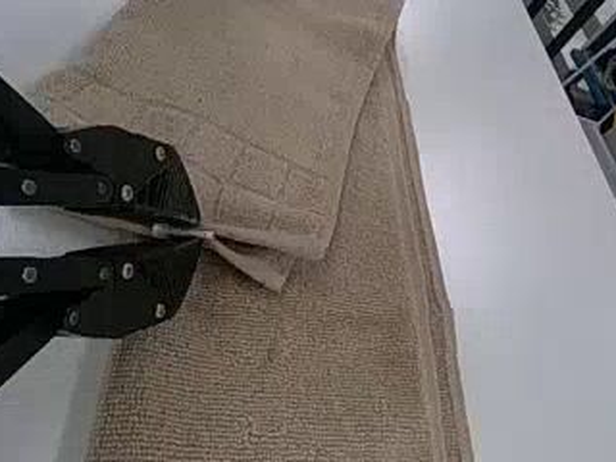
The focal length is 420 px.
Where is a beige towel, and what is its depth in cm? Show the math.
Pixel: (233, 77)
Edge pixels: (75, 65), (346, 147)
Size in pixels = √((346 - 75)² + (147 - 65)²) = 283 px
True size ≈ 16.5 cm
Depth = focal length · true size / size in pixels = 420 · 16.5 / 283 = 24.5 cm
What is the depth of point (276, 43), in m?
0.301
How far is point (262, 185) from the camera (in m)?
0.235
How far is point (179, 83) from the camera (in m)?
0.253
